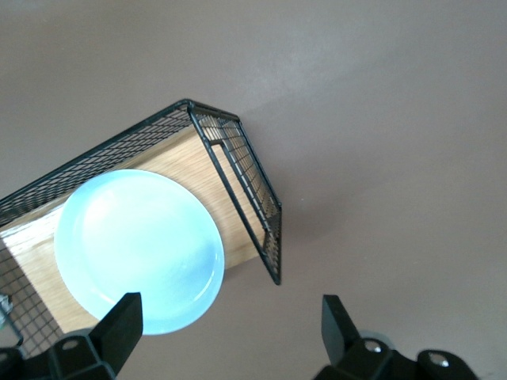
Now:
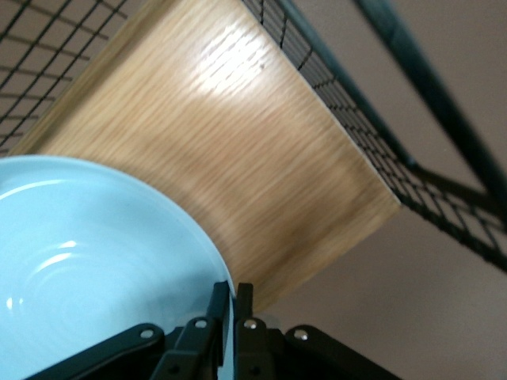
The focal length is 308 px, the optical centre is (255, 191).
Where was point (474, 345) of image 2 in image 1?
hidden
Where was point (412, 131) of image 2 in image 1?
[329, 204]
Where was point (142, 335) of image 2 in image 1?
on the gripper
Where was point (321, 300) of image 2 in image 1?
[249, 297]
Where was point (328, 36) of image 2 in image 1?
[290, 135]
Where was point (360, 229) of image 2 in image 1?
[255, 251]
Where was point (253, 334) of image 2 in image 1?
on the gripper
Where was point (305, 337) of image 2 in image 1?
on the gripper
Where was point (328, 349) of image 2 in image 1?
on the gripper
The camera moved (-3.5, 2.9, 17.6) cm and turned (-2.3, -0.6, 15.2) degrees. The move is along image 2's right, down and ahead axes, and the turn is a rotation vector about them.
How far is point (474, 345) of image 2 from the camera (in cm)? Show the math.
Match in image 1: hidden, so can't triangulate
Depth ~ 35.9 cm
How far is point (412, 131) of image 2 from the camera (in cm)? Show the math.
Match in image 1: (329, 204)
Lens distortion: small
Without the rotation = (329, 204) rotated by (2.3, 0.6, -15.2) degrees = (332, 171)
Disparity in x = 332 - 412 = -80 px
Pixels from centre = 332 - 255 = 77 px
Depth = (focal length * move right - pixels from centre * move ahead) / disparity = (308 * (-3.5) - 77 * 17.6) / (-80) = (-1078 - 1355.2) / (-80) = -2433.2 / (-80) = 30.4 cm
